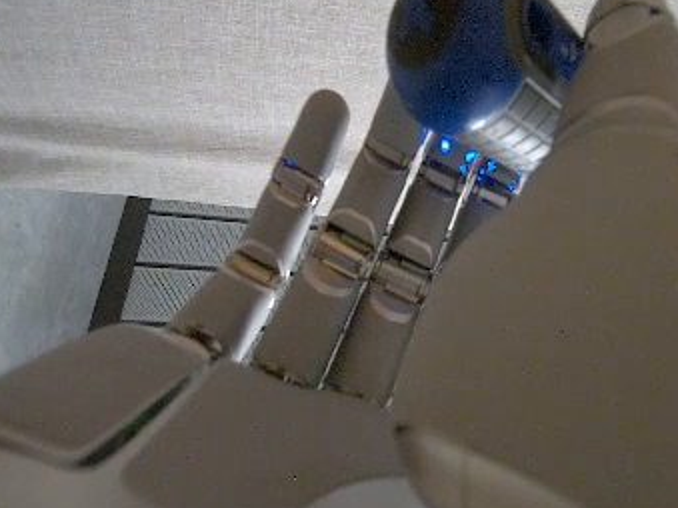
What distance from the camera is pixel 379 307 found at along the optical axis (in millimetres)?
116

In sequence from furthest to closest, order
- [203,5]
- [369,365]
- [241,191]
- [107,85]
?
[241,191]
[107,85]
[203,5]
[369,365]

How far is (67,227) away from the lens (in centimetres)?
118.2

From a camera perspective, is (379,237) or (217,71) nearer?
(379,237)

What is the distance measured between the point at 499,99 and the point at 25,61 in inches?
25.85

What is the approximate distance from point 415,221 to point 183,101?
567mm

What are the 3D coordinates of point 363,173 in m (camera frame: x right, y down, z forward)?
(0.007, -0.020, 0.123)

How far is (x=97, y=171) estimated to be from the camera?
0.72m

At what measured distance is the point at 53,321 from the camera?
114.3cm

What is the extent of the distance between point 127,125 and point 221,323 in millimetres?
623

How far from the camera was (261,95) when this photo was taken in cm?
60.1

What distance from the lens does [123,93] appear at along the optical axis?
60.8 centimetres

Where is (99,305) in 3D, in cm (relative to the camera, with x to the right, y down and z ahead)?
(-68.6, 14.2, 136.8)

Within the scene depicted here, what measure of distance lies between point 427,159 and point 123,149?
65.9 cm

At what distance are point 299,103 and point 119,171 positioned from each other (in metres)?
0.31

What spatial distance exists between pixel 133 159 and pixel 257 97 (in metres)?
0.22

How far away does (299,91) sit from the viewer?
0.59 metres

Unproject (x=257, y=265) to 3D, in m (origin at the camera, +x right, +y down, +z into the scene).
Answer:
(-0.020, 0.003, 0.117)

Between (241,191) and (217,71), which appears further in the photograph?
(241,191)

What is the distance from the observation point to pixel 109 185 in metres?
0.74

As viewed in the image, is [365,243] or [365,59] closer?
[365,243]

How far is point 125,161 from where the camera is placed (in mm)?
701

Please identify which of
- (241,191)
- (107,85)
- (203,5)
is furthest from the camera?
(241,191)
